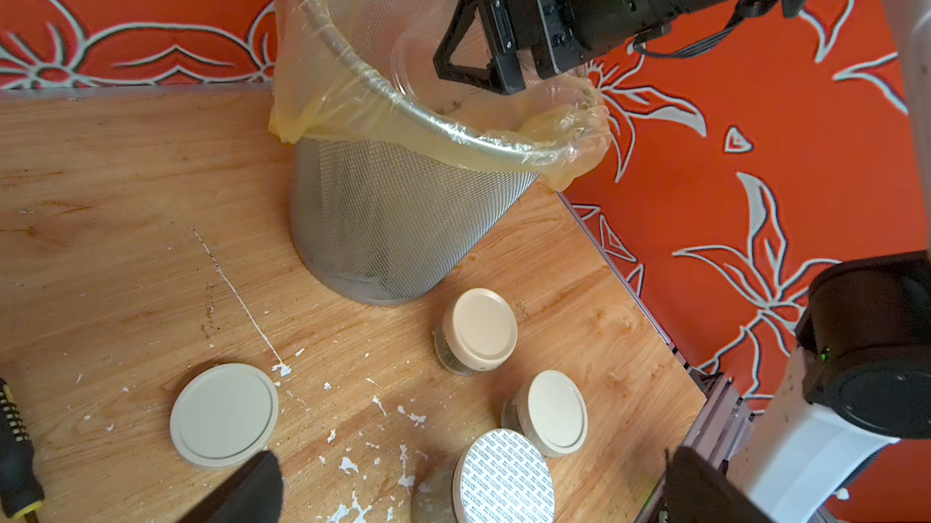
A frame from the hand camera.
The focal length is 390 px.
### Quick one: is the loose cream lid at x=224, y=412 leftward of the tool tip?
yep

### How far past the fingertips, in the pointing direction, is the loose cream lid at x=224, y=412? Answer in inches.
7.0 in

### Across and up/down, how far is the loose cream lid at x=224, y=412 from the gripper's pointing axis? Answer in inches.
8.3 in to the left / 7.2 in down

